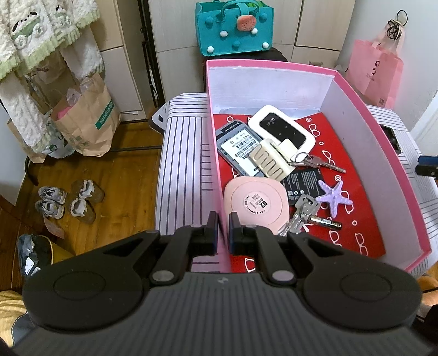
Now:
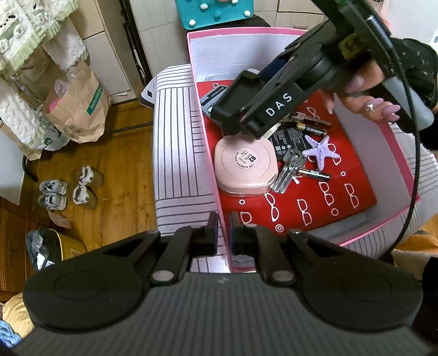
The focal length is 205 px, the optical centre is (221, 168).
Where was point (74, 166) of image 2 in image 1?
[75, 177]
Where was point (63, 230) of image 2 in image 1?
[56, 239]
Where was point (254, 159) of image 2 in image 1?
[265, 204]
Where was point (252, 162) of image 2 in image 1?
[263, 208]
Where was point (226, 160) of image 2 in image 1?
[236, 202]
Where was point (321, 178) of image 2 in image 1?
[332, 227]
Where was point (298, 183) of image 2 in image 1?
[308, 231]
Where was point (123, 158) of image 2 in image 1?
[126, 179]
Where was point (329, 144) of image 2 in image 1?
[342, 191]
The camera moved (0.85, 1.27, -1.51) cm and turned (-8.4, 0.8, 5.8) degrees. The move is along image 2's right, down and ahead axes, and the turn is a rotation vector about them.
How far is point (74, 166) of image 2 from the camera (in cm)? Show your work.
Same point in image 1: (75, 177)
Lens distortion: too large to triangulate
Depth by eye ≈ 101.7 cm
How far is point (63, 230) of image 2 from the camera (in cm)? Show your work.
Same point in image 1: (56, 239)
Lens distortion: too large to triangulate
Depth by eye ≈ 79.1 cm
